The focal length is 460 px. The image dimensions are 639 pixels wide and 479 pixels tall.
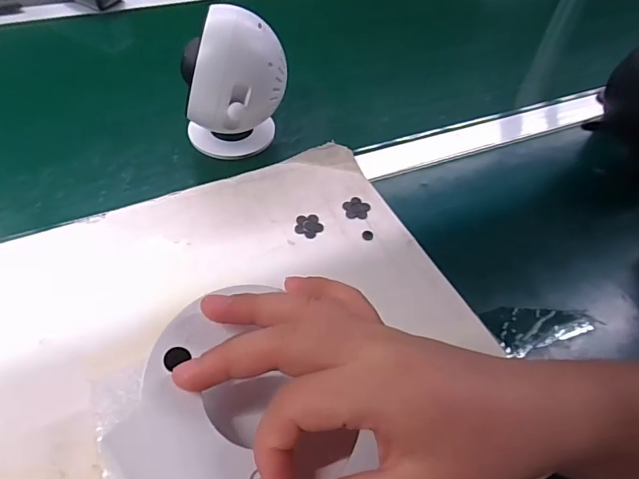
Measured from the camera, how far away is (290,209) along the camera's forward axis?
436 mm

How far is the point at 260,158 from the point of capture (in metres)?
0.482

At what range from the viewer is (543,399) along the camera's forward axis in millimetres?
177

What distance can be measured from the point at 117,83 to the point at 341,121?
407 mm

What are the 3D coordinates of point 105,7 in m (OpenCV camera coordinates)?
(-0.308, -0.334, 0.655)

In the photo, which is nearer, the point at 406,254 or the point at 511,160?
the point at 406,254

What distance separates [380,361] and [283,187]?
30.9cm

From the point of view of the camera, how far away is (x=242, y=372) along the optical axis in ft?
0.565

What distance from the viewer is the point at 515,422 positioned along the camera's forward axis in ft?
0.552

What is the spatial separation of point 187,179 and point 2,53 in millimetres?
433

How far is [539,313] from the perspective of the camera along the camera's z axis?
1.280 ft

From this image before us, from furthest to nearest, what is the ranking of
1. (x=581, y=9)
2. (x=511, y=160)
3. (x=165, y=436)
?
(x=581, y=9) > (x=511, y=160) > (x=165, y=436)

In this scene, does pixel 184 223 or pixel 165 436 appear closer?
pixel 165 436

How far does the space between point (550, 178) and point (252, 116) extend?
1.135 feet

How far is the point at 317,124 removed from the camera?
1.743ft

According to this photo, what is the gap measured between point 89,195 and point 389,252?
0.949ft

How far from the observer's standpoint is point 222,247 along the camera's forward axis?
39.7 cm

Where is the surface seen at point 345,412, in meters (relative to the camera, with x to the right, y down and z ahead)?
(0.009, 0.059, 0.155)

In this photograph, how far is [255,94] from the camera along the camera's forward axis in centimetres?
42.3

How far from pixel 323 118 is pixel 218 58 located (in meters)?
0.170

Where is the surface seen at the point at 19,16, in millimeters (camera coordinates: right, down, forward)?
(-425, -316, 646)

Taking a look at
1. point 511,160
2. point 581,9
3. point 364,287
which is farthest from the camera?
point 581,9

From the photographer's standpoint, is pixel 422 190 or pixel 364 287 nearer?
pixel 364 287
